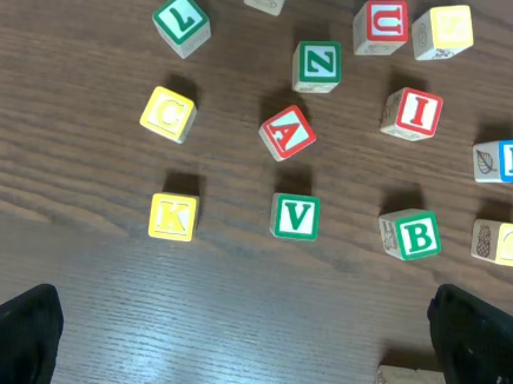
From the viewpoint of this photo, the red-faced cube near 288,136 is 26.7 centimetres away.
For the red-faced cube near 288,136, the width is 3.2 centimetres.
